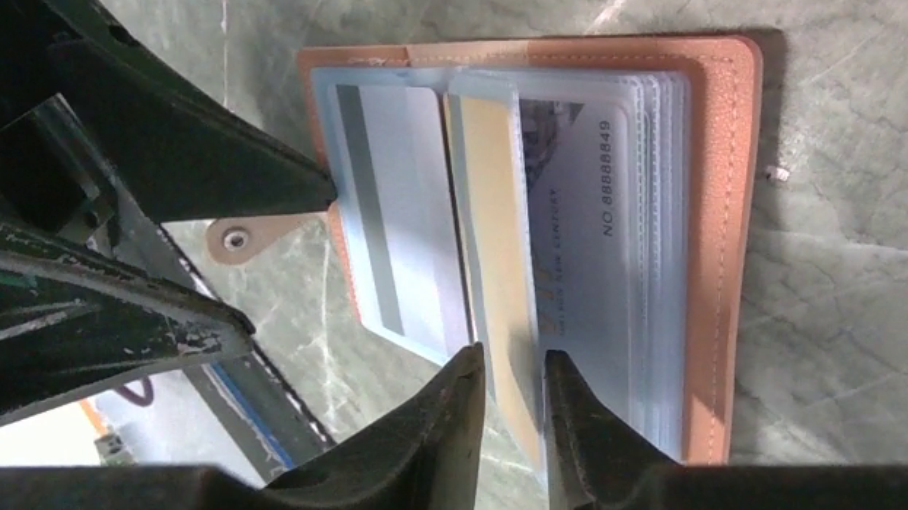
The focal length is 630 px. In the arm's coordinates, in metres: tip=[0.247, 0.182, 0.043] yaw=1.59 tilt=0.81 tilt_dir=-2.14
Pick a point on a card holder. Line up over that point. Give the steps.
Card holder: pixel (716, 60)
Spot straight below the gripper: (597, 310)
Offset right in the picture ≈ 0.029 m
Offset up in the picture ≈ 0.067 m
Picture right, in the arm's axes = (cos(yaw), sin(yaw)) = (cos(1.59), sin(1.59)) = (-0.019, 1.000)
Picture up, in the arm's axes = (-sin(yaw), cos(yaw)) = (-1.000, -0.019)
Move = offset right × picture right + offset up × picture up = 0.029 × (-0.019, 1.000) + 0.067 × (-1.000, -0.019) = (-0.068, 0.028) m
Goal = tip + move = (0.247, 0.182) + (-0.068, 0.028) = (0.179, 0.210) m
Distance to move = √((-0.068)² + 0.028²) = 0.074 m
Lined up to begin with (within 0.02 m)? 0.074 ≥ 0.02, so no
